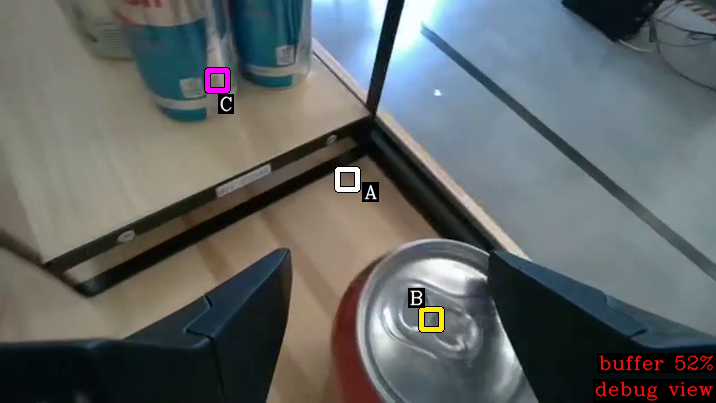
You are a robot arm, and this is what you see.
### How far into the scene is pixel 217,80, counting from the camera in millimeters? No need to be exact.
Approx. 211 mm.

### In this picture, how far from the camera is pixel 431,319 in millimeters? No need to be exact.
Approx. 114 mm.

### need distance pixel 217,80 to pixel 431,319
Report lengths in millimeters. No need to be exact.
Approx. 180 mm.

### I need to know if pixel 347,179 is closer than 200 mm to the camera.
No.

